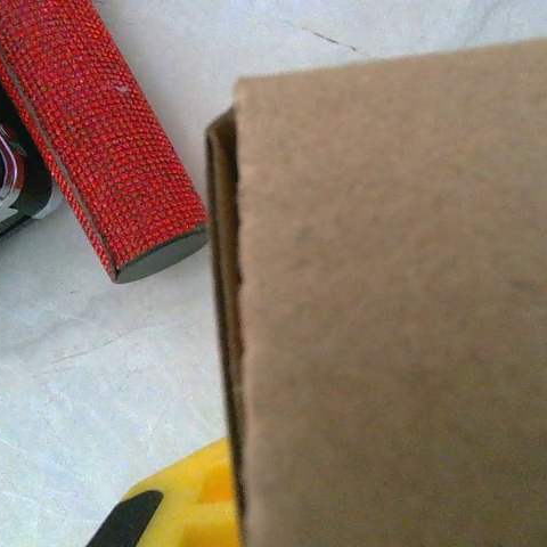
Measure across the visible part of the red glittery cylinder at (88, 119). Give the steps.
Physical size ≈ 3.7 cm
Opposite edges: (39, 147), (140, 90)
Size in pixels = √((140 - 39)² + (147 - 90)²) = 116 px
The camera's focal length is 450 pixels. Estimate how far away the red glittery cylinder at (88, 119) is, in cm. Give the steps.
Distance from the camera = focal length · physical size / size in pixels = 450 · 3.7 / 116 = 14.4 cm
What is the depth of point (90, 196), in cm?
13.5
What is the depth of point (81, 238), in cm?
17.5
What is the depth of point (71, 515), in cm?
17.7
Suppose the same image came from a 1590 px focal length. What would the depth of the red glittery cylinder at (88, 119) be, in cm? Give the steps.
Distance from the camera = focal length · physical size / size in pixels = 1590 · 3.7 / 116 = 50.7 cm
